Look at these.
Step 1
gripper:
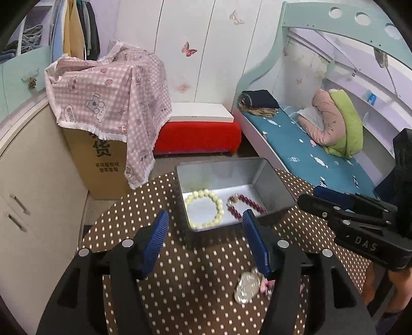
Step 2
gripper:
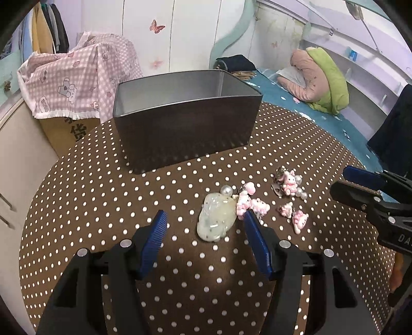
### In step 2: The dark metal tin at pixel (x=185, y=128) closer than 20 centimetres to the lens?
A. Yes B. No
A.

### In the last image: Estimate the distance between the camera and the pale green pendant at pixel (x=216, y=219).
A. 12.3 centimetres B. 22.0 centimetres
A.

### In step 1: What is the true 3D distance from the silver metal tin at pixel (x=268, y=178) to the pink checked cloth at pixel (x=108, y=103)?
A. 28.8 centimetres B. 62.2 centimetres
B.

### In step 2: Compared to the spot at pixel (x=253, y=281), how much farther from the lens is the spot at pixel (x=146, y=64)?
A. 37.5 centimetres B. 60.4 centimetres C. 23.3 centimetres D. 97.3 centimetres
D.

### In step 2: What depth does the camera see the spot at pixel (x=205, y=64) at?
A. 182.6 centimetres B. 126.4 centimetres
B.

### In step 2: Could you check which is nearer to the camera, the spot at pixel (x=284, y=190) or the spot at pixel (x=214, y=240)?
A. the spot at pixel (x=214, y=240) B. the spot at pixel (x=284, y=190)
A.

